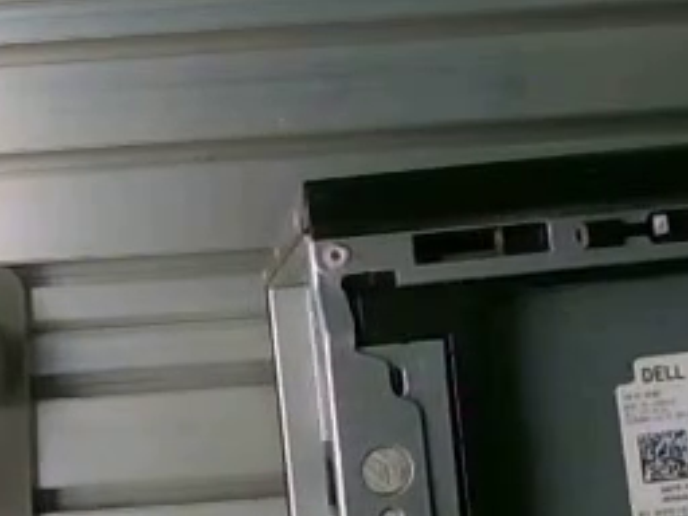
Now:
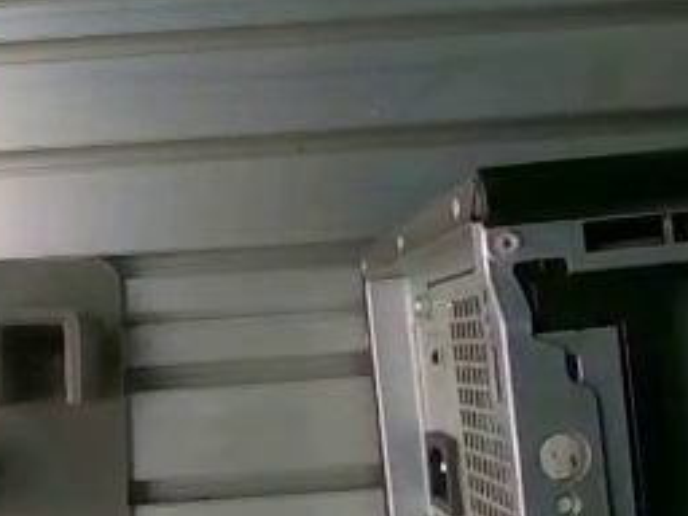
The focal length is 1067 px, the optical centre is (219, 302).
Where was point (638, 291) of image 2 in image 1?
[467, 304]
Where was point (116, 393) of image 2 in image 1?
[20, 401]
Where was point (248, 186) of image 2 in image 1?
[154, 194]
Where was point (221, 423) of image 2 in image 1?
[126, 431]
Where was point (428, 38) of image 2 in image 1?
[335, 46]
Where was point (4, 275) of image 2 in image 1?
out of view
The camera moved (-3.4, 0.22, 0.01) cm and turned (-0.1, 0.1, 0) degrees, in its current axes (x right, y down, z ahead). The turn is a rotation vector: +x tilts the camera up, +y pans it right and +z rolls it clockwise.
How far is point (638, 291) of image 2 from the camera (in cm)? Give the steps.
Same point in image 1: (467, 304)
Lens distortion: small
Without the rotation = (467, 304) rotated by (0.1, -0.1, 0) degrees = (465, 302)
Disparity in x = 465 − 638 = -173 px
Pixels from centre = 465 − 219 = 246 px
Depth = (focal length × move right − pixels from centre × move ahead) / disparity = (1067 × (-3.4) − 246 × 0.01) / (-173) = (-3627.8 − 2.46) / (-173) = -3630.26 / (-173) = 21.0 cm
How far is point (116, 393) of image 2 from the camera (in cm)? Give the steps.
Same point in image 1: (20, 401)
Lens distortion: small
Without the rotation = (20, 401) rotated by (0.1, -0.1, 0) degrees = (18, 399)
Disparity in x = 18 − 116 = -98 px
Pixels from centre = 18 − 219 = -201 px
Depth = (focal length × move right − pixels from centre × move ahead) / disparity = (1067 × (-3.4) − (-201) × 0.01) / (-98) = (-3627.8 − (-2.01)) / (-98) = -3625.79 / (-98) = 37.0 cm
